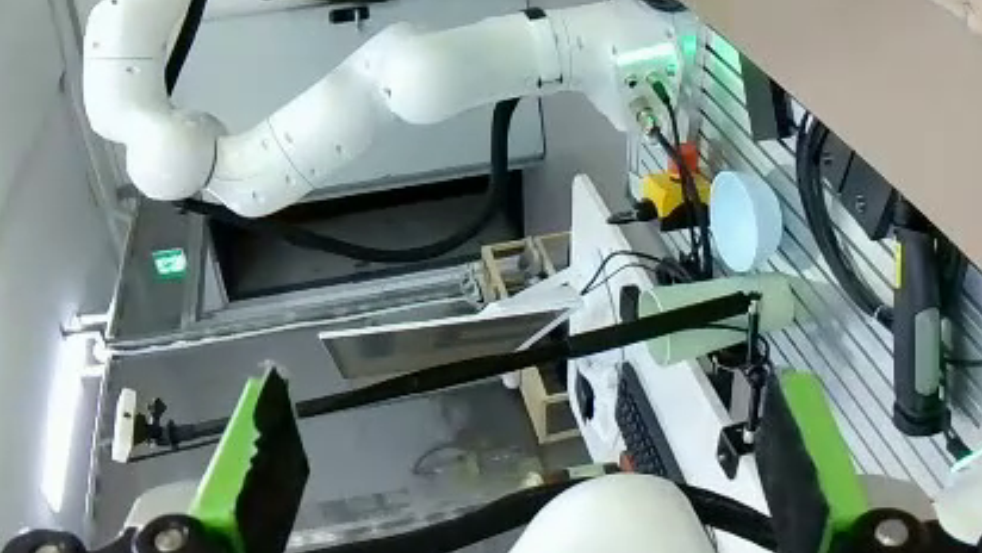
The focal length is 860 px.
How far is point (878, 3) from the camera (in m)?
0.47
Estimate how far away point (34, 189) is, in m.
3.58
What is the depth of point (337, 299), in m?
5.08
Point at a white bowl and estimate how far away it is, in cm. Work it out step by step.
Position in the image: (747, 208)
Opposite edges: (747, 172), (747, 270)
Size in pixels = 270 − 172 = 98 px
Physical size ≈ 10.4 cm
Distance from the camera = focal length × physical size ÷ size in pixels = 860 × 10.4 ÷ 98 = 91.3 cm
